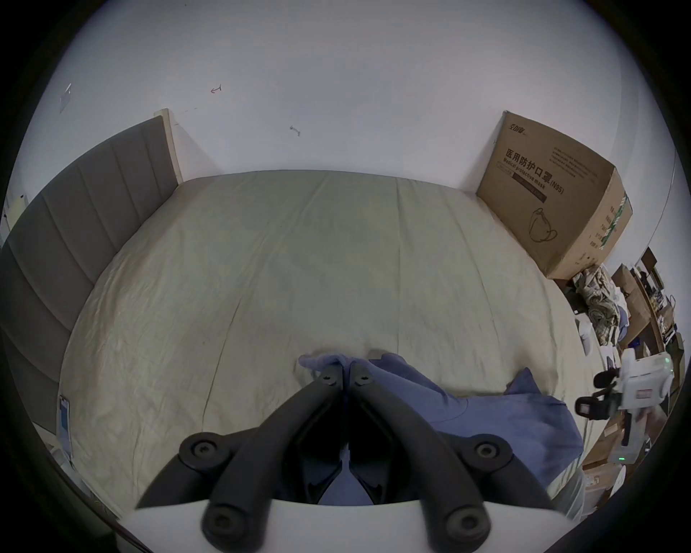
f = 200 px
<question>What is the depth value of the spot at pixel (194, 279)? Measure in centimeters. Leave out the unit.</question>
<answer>34.8</answer>
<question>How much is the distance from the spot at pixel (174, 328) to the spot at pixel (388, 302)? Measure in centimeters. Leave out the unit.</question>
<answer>39.8</answer>
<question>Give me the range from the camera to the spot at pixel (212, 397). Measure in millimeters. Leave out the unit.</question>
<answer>218</answer>
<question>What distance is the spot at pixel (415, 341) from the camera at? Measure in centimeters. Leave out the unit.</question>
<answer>31.6</answer>
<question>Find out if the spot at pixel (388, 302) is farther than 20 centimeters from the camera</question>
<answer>yes</answer>
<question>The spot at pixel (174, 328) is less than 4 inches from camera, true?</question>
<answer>no</answer>
